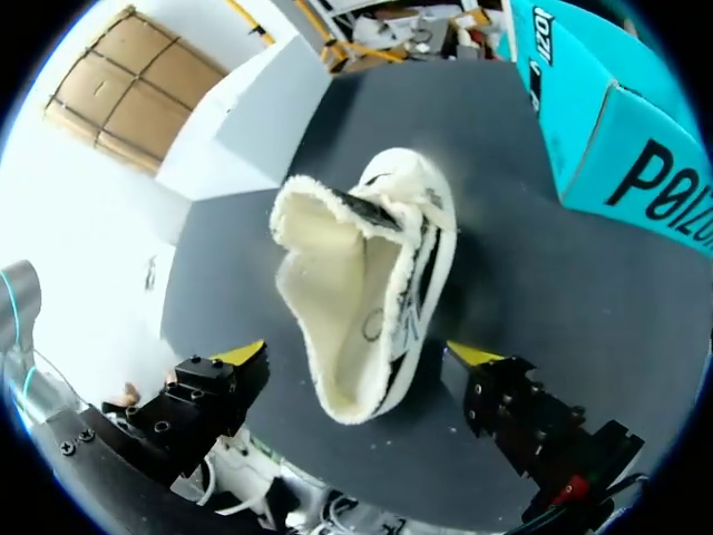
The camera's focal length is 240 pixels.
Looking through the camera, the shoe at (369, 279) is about 21.2 centimetres away.
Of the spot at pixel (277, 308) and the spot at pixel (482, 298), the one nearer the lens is the spot at pixel (482, 298).
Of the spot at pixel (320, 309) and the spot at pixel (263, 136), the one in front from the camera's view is the spot at pixel (320, 309).
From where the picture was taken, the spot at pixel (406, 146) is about 26.5 centimetres away.
